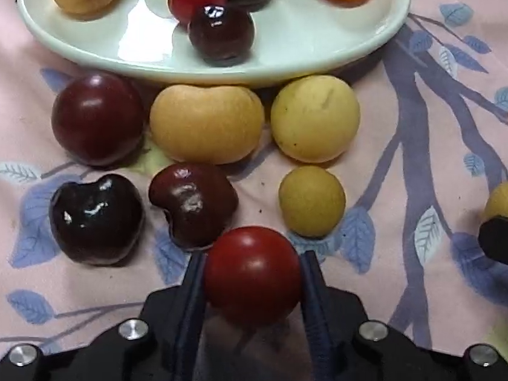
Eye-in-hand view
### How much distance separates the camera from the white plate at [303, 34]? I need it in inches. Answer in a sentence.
Along the camera's viewing axis, the white plate at [303, 34] is 8.2 inches out.

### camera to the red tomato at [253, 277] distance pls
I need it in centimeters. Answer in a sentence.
Along the camera's viewing axis, the red tomato at [253, 277] is 10.3 centimeters out.

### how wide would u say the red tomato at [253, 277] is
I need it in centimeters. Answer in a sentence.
The breadth of the red tomato at [253, 277] is about 2.9 centimeters.

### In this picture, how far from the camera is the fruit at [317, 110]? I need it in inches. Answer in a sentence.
Looking through the camera, the fruit at [317, 110] is about 5.6 inches away.

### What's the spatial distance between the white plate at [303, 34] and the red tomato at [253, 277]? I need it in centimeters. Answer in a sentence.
The vector from the white plate at [303, 34] to the red tomato at [253, 277] has a length of 15.4 centimeters.

